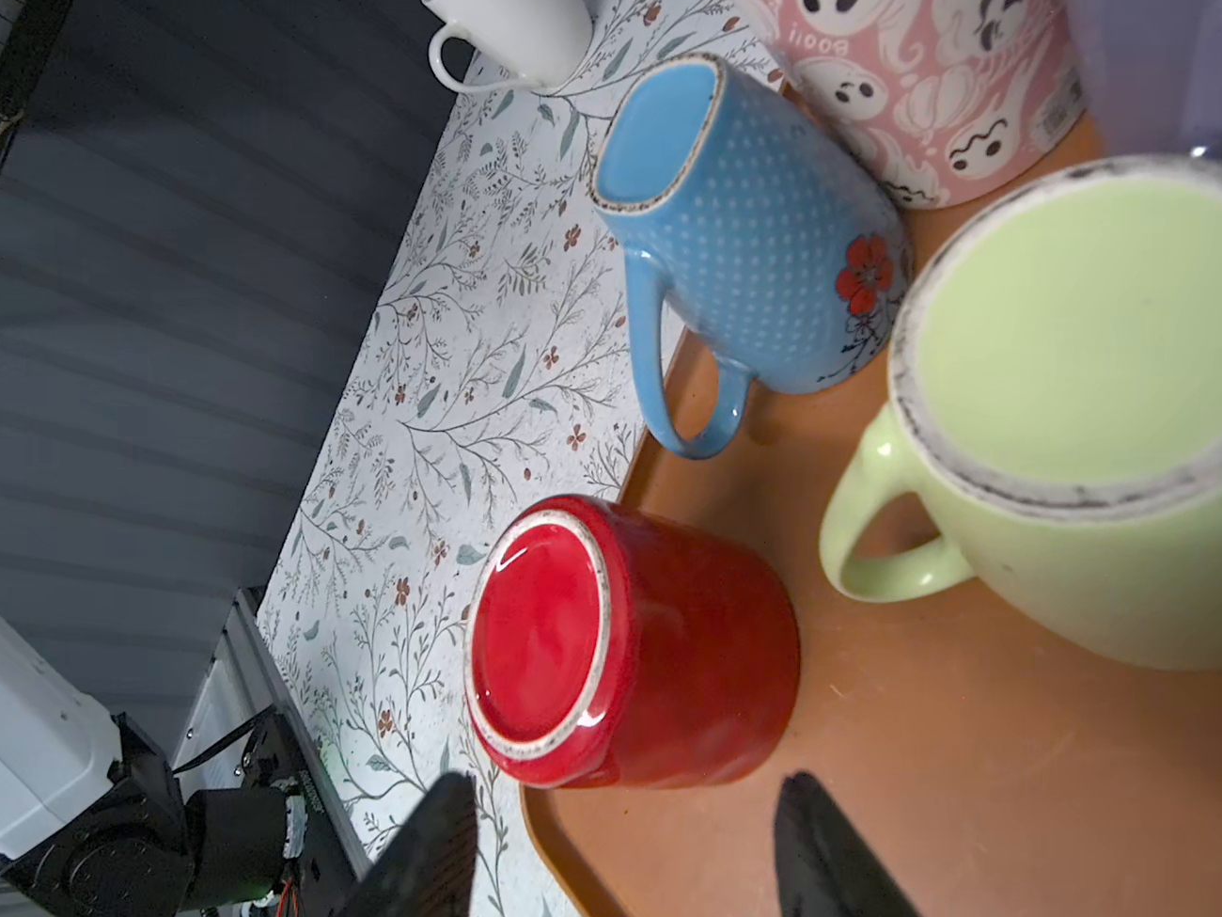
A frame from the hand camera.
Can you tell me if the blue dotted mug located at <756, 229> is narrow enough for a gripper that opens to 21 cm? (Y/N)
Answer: Y
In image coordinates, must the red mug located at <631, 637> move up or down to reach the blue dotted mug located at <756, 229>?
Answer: up
